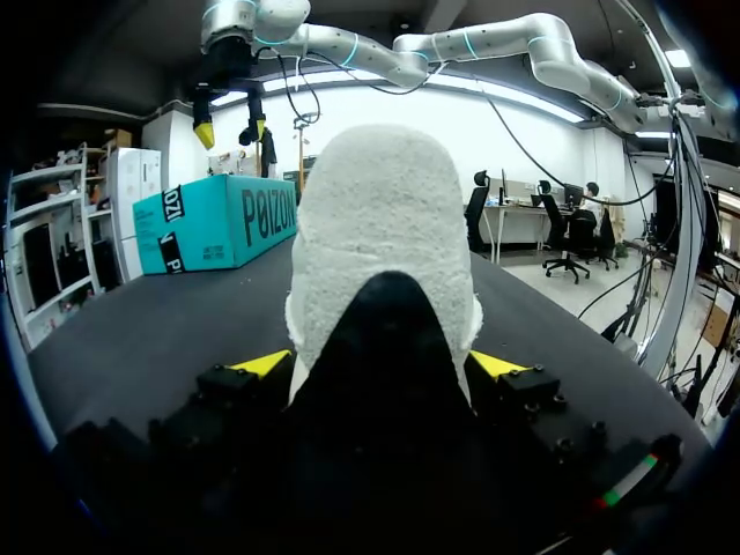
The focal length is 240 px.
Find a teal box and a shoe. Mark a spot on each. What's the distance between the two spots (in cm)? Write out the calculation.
Teal box: pixel (221, 221), depth ≈ 33.0 cm
Shoe: pixel (382, 231), depth ≈ 6.9 cm
Offset in the image plane ≈ 25.8 cm
Depth offset = 33.0 - 6.9 = 26.1 cm
Total distance = sqrt(offset in the image plane^2 + depth offset^2) = sqrt(25.8^2 + 26.1^2) = 36.7 cm
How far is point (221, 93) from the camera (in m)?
0.231
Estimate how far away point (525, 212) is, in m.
2.777
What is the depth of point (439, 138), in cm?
283.1
